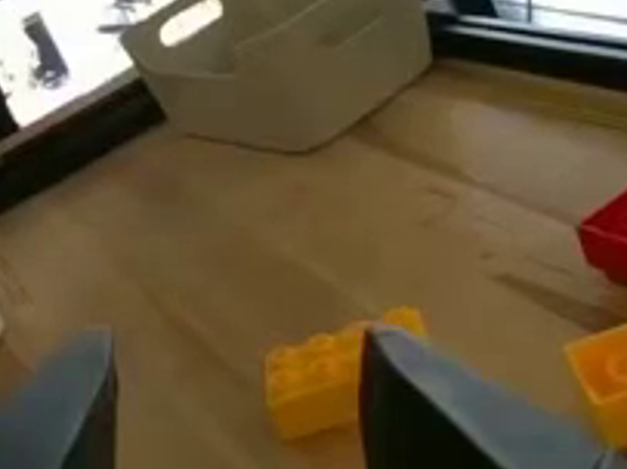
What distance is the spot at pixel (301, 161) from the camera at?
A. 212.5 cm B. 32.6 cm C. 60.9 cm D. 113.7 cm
C. 60.9 cm
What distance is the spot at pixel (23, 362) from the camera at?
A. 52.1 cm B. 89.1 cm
A. 52.1 cm
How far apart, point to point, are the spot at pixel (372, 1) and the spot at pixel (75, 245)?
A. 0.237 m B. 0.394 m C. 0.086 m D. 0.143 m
A. 0.237 m
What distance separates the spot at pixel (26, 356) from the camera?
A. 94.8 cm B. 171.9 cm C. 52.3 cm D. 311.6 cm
C. 52.3 cm
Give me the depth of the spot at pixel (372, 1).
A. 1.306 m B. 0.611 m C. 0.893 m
B. 0.611 m
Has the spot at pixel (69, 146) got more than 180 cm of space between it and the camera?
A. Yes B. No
B. No
